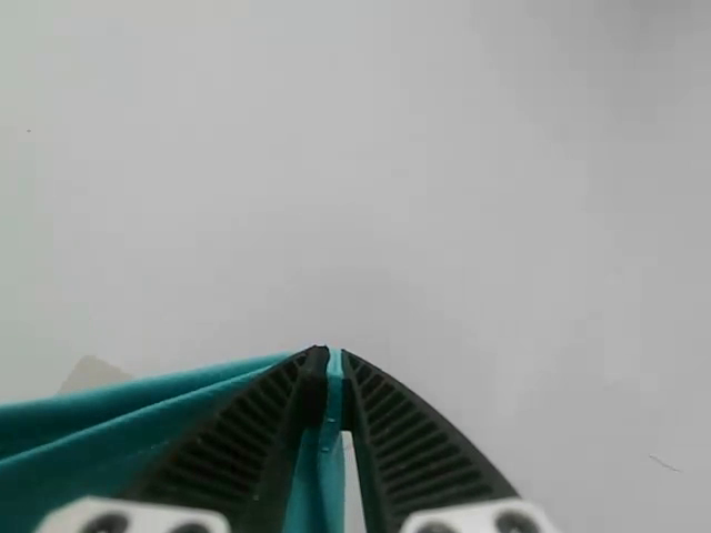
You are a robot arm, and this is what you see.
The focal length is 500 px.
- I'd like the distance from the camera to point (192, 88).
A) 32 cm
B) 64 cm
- A)
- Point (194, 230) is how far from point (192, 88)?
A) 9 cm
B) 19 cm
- A)
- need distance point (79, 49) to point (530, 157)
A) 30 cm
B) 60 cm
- A)
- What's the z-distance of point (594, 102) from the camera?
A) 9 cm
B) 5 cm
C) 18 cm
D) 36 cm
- D)
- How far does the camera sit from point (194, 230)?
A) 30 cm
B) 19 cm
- A)
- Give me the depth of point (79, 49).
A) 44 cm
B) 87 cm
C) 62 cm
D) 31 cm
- D)
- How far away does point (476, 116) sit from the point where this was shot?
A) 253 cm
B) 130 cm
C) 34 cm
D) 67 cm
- C)
